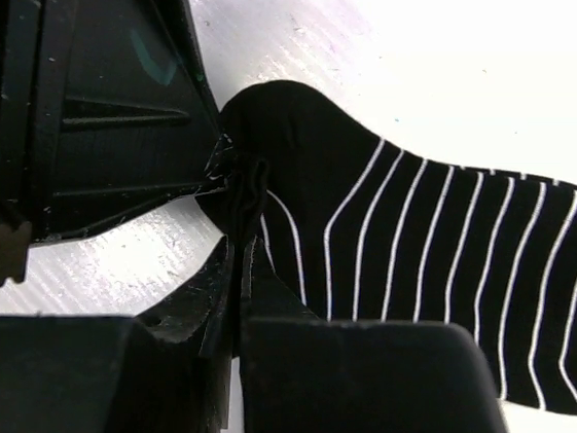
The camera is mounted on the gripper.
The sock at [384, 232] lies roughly 0.053 metres from the fingertips.
